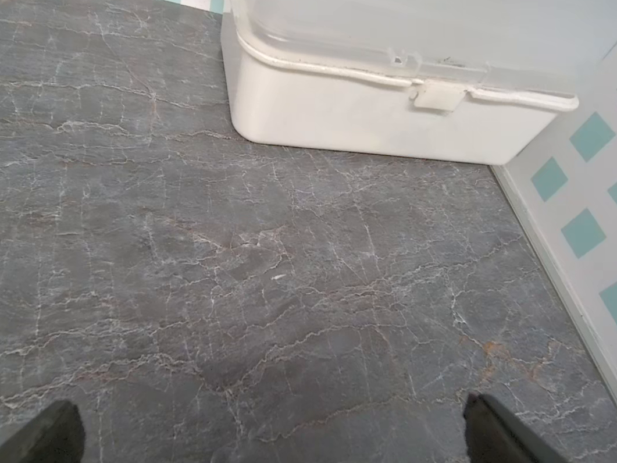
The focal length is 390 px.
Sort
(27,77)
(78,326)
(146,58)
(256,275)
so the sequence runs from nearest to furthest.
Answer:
(78,326) < (256,275) < (27,77) < (146,58)

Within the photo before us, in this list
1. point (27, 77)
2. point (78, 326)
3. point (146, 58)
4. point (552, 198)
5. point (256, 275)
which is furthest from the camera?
point (552, 198)

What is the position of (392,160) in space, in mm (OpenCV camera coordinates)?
(66, -54, 320)

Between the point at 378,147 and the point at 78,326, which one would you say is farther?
the point at 378,147

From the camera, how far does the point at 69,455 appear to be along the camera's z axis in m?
0.091

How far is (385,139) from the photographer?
0.307 m

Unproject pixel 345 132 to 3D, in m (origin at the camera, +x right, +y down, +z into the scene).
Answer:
(0.026, -0.070, 0.294)

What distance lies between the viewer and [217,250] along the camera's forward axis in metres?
0.217

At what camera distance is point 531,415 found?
0.227 m

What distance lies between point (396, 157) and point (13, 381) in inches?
11.12

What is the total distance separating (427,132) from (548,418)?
0.616ft

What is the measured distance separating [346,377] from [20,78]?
0.272m

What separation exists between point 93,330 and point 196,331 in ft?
0.153

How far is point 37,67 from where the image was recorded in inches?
9.93

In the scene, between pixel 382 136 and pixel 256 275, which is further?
pixel 382 136

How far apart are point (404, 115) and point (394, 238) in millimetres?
87

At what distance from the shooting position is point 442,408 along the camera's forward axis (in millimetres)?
210

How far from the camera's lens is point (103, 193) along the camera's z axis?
0.213 m

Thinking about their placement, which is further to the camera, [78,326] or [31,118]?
[31,118]

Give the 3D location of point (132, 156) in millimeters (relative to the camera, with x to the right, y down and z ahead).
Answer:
(-112, -45, 235)

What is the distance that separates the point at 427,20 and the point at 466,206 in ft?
0.448

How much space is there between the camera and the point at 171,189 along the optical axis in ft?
0.758

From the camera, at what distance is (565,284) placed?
30.5 centimetres
